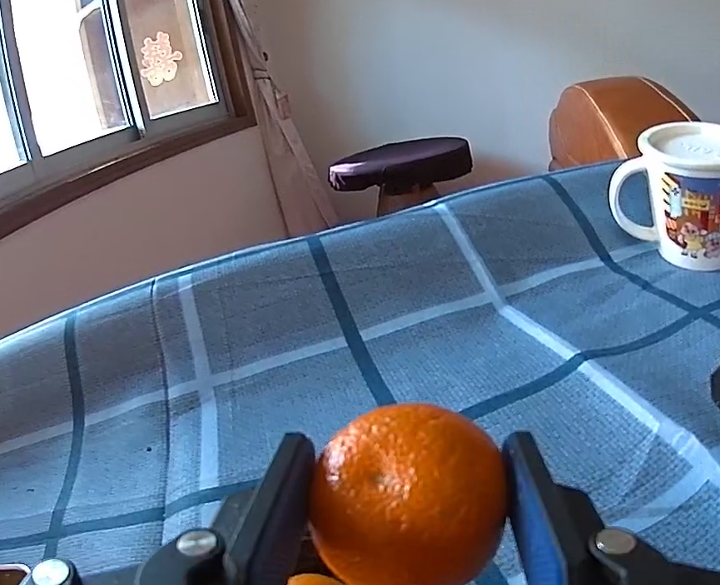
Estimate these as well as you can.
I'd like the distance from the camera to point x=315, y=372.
320 mm
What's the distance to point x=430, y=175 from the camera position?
1981 mm
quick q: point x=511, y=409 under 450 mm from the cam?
yes
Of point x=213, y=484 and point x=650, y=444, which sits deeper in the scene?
point x=213, y=484
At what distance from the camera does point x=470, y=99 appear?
2292 mm
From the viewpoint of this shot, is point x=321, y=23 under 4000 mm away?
yes
